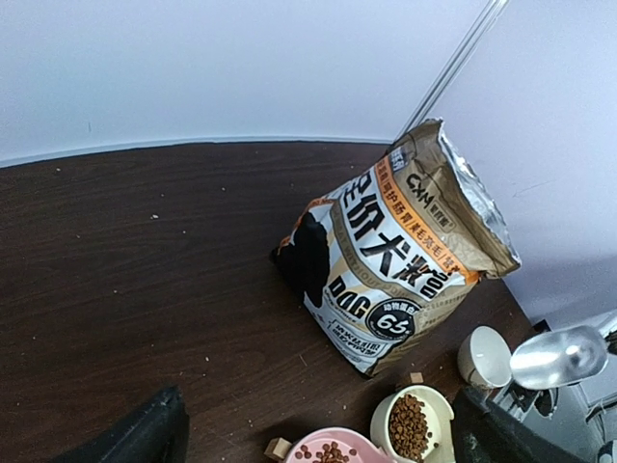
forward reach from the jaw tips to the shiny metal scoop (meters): 0.13
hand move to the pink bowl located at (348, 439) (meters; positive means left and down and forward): -0.04, 0.27, 0.15
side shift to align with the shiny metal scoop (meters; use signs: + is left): -0.25
